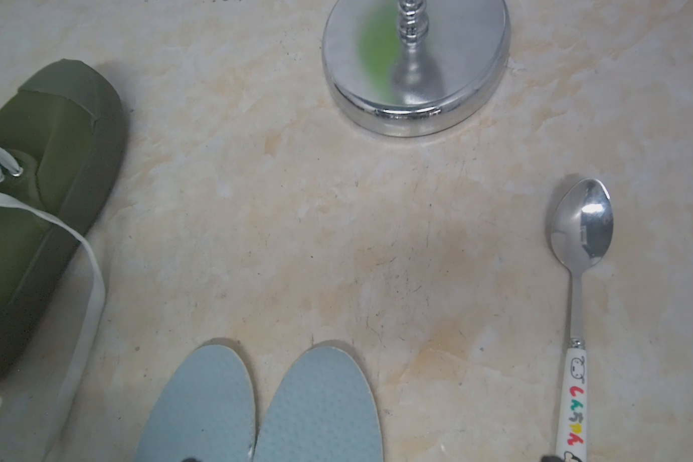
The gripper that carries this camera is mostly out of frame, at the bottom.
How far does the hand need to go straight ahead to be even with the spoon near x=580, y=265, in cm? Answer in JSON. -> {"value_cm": 13.3}
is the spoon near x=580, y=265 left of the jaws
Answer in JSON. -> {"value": false}
